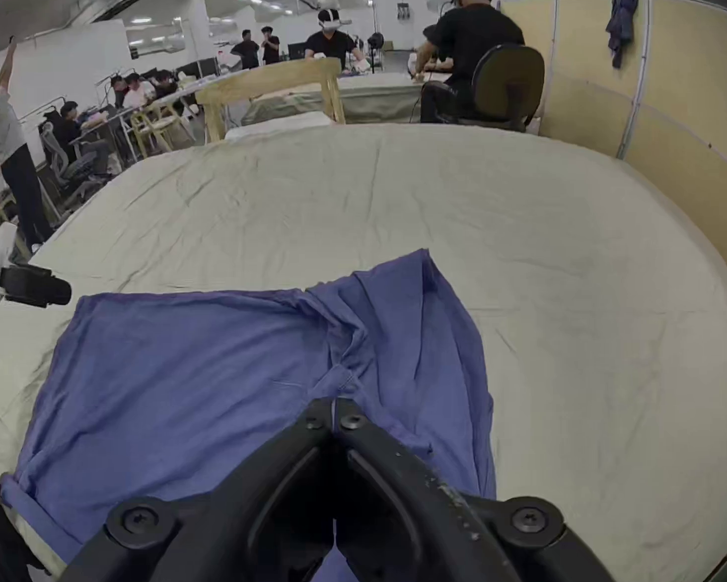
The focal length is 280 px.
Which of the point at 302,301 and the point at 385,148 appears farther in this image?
the point at 385,148

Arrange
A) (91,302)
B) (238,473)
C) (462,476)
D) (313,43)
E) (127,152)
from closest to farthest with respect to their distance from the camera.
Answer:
1. (238,473)
2. (462,476)
3. (91,302)
4. (313,43)
5. (127,152)

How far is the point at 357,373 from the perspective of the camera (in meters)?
0.232

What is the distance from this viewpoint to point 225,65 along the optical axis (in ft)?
3.842

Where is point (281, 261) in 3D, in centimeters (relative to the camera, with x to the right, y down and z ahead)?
(-10.5, -3.7, 35.0)

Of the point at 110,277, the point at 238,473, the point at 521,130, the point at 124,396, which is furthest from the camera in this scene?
the point at 521,130

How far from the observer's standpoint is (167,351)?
259 mm

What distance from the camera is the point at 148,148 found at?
93.34 inches

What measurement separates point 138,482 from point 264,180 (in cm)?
54.7

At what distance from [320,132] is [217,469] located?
837 mm

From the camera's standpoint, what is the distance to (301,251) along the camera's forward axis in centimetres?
36.2

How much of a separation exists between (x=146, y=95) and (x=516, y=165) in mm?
3960

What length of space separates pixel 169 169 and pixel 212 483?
2.889ft

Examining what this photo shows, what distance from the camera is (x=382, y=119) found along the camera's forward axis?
160.2 cm

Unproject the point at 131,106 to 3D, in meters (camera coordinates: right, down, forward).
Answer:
(-2.850, -2.311, 2.157)

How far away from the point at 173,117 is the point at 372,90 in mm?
2500

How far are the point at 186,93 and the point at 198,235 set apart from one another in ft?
4.276

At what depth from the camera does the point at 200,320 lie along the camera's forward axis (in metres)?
0.287

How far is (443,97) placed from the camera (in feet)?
3.871

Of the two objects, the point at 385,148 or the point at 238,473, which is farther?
the point at 385,148

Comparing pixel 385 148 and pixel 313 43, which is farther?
pixel 313 43

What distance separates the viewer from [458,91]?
3.524ft

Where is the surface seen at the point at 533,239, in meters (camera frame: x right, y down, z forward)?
(0.251, -0.073, 0.363)
